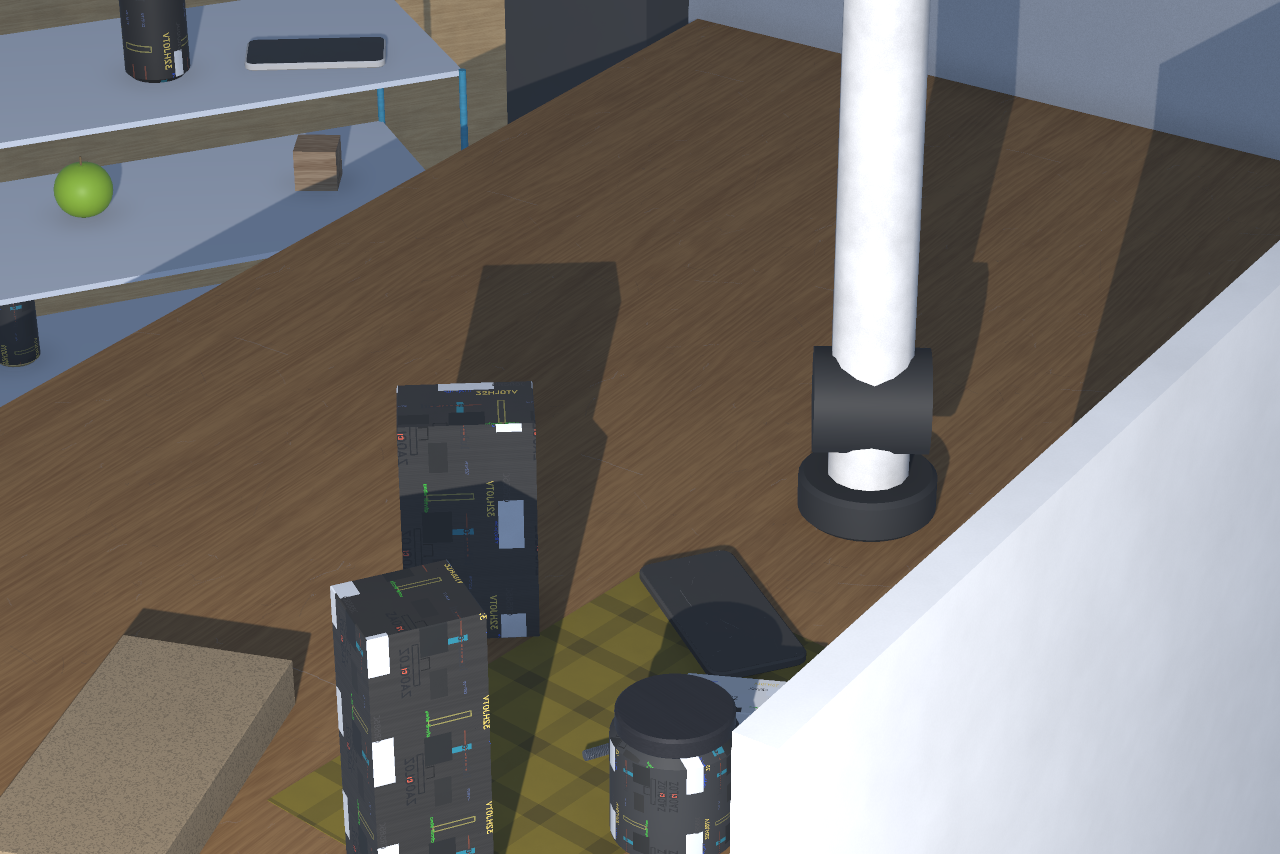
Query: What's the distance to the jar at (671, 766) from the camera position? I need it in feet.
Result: 6.1 feet, roughly.
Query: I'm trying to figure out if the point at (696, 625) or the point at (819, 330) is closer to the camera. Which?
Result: It looks like the point at (696, 625) is nearer.
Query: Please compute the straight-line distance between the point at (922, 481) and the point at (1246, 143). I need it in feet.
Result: It's about 2.7 feet.
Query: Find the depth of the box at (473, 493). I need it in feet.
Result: About 6.8 feet.
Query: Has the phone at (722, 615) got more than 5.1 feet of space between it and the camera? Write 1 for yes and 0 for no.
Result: 1
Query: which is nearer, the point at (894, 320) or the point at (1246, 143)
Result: Looks like the point at (894, 320).
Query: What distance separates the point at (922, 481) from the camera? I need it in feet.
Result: Close to 7.5 feet.
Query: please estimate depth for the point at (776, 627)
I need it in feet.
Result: Approximately 7.0 feet.
